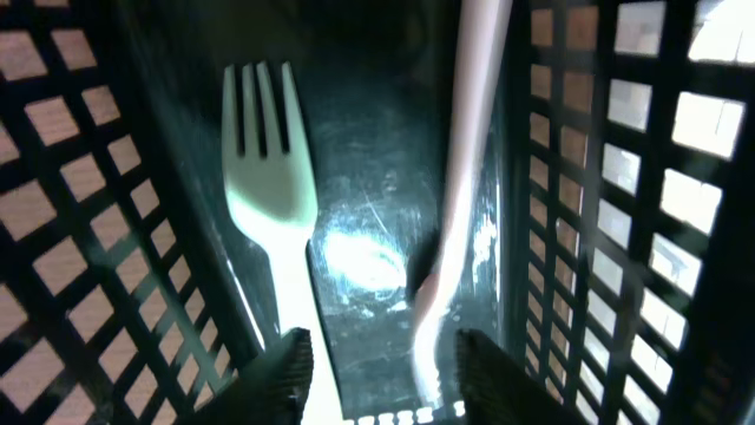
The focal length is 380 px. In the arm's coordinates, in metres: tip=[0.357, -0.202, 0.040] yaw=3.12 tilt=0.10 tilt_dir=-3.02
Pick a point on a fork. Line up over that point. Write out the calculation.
Fork: at (271, 195)
Where the gripper would land: (365, 254)
Offset right in the image ≈ -0.029 m
Offset up in the image ≈ 0.027 m
Image right, in the arm's axes = (cos(yaw), sin(yaw)) = (cos(3.12), sin(3.12)) = (-1.000, 0.022)
Image up, in the arm's axes = (-sin(yaw), cos(yaw)) = (-0.022, -1.000)
Move = offset right · image right + offset up · image up = -0.029 · (-1.000, 0.022) + 0.027 · (-0.022, -1.000) = (0.028, -0.028) m
New position = tip + move = (0.357, -0.202) + (0.028, -0.028) = (0.385, -0.230) m
Length of the move = √(0.028² + (-0.028)²) = 0.040 m
Lined up before the move (within 0.02 m)? 0.040 ≥ 0.02, so no
